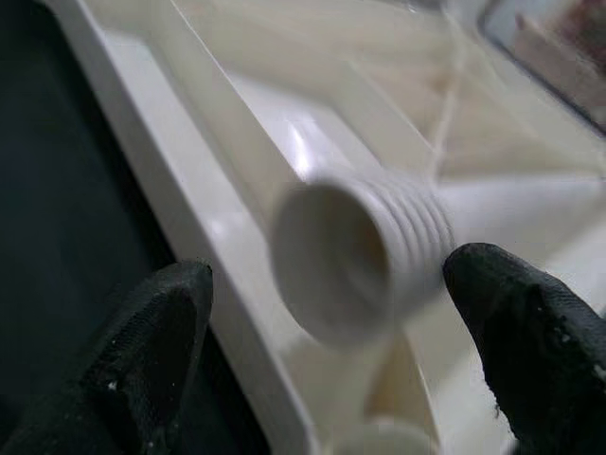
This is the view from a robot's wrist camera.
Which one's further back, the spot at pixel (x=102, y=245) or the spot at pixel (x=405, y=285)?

spot at pixel (x=102, y=245)

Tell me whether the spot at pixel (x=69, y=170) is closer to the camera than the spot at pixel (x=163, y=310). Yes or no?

no

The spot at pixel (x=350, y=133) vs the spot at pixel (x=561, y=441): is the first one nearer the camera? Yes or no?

no

